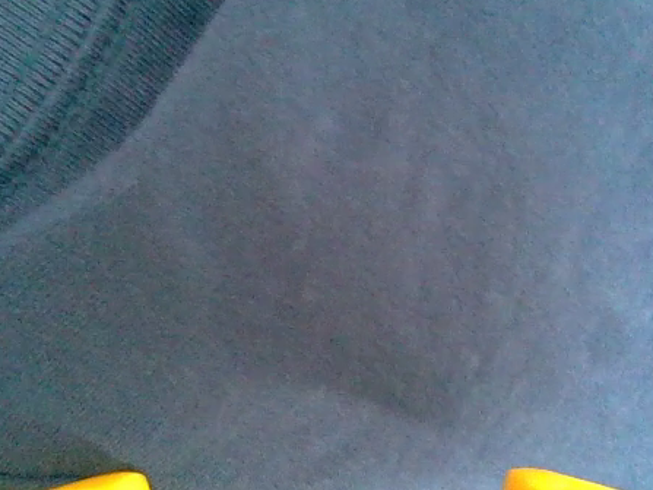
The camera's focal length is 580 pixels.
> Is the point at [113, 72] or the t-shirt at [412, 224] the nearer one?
the point at [113, 72]
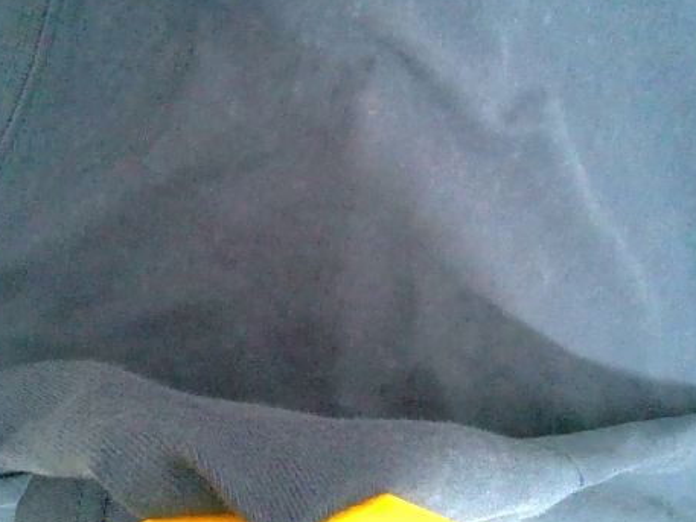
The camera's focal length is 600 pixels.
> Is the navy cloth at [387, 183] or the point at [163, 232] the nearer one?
the point at [163, 232]
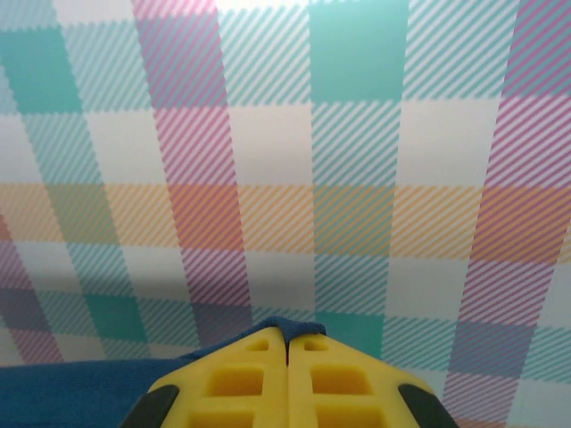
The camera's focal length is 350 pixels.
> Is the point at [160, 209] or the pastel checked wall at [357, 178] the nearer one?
the pastel checked wall at [357, 178]
